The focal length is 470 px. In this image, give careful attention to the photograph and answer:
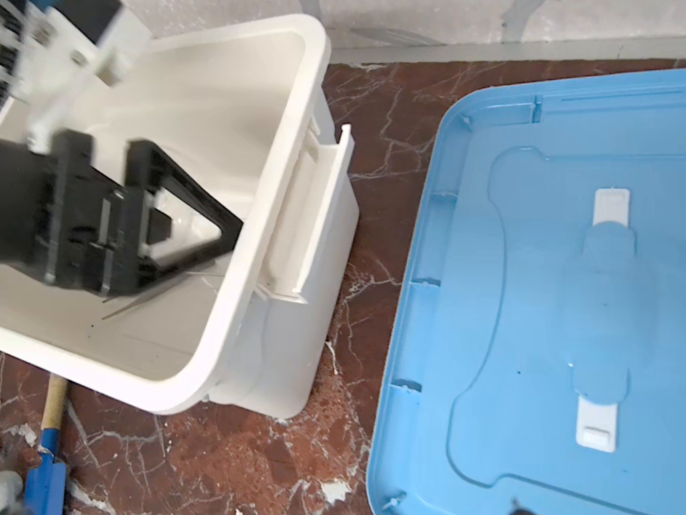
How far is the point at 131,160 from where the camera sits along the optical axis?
0.20 metres

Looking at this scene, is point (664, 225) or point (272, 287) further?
point (664, 225)

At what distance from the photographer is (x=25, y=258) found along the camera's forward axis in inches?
7.87

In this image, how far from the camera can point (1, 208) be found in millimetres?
186

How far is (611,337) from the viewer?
326 millimetres

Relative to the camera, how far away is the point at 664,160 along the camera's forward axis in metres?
0.36

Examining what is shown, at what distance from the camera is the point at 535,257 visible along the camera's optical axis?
361 mm

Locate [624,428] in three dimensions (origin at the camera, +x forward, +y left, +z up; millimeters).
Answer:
(305, -157, -92)

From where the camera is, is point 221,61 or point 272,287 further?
point 221,61

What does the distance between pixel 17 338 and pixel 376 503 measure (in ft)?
0.81

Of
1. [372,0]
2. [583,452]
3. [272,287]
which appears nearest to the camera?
[272,287]

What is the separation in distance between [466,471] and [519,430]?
0.04 metres

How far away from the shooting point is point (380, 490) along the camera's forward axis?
322 millimetres

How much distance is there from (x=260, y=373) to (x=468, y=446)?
0.466 feet

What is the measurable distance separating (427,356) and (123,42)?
0.894 feet

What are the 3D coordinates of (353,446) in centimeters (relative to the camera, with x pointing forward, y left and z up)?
(34.7, -0.4, -12.8)

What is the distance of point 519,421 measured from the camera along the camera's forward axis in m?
0.32

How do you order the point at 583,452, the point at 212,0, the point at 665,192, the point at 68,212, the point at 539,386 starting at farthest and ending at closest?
the point at 212,0, the point at 665,192, the point at 539,386, the point at 583,452, the point at 68,212

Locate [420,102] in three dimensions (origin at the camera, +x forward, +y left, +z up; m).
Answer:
(0.462, -0.067, 0.135)

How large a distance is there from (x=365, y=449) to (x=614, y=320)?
0.581ft

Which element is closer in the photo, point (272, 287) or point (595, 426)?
point (272, 287)

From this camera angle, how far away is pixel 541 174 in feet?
1.27

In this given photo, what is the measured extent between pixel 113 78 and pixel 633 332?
33.5cm
